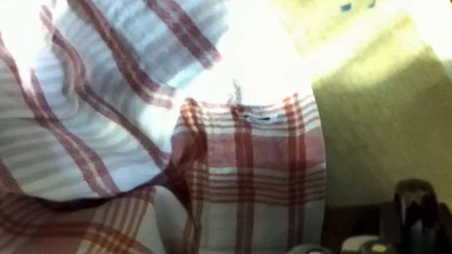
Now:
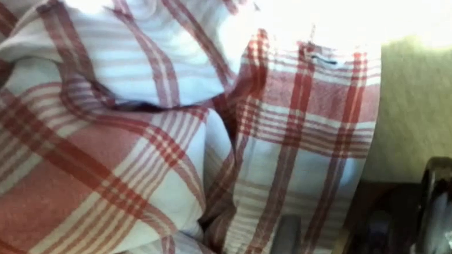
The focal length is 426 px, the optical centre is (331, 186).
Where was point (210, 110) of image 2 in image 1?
[157, 187]
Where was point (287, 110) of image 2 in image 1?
[235, 169]
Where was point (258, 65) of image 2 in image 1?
[197, 131]
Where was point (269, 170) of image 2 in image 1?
[230, 230]
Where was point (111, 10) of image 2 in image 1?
[32, 119]
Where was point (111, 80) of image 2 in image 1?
[40, 192]
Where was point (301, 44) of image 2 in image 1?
[231, 106]
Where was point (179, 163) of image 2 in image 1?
[130, 251]
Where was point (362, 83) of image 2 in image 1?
[301, 131]
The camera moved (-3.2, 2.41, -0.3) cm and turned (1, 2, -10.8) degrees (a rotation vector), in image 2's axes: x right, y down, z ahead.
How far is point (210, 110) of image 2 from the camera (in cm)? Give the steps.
Same point in image 1: (157, 187)
Lens distortion: small
Corrected for the turn = (157, 187) rotated by (-1, -2, 10.8) degrees = (142, 160)
Shift in x = 142 - 210 = -68 px
Pixels from centre = 142 - 331 = -189 px
Depth = (focal length * move right - pixels from centre * move ahead) / shift = (426 * (-3.2) - (-189) * (-0.3)) / (-68) = (-1363.2 - 56.7) / (-68) = -1419.9 / (-68) = 20.9 cm
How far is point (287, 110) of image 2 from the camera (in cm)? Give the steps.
Same point in image 1: (235, 169)
Lens distortion: small
Corrected for the turn = (235, 169) rotated by (-1, -2, 10.8) degrees = (224, 157)
Shift in x = 224 - 287 = -63 px
Pixels from centre = 224 - 331 = -107 px
Depth = (focal length * move right - pixels from centre * move ahead) / shift = (426 * (-3.2) - (-107) * (-0.3)) / (-63) = (-1363.2 - 32.1) / (-63) = -1395.3 / (-63) = 22.1 cm
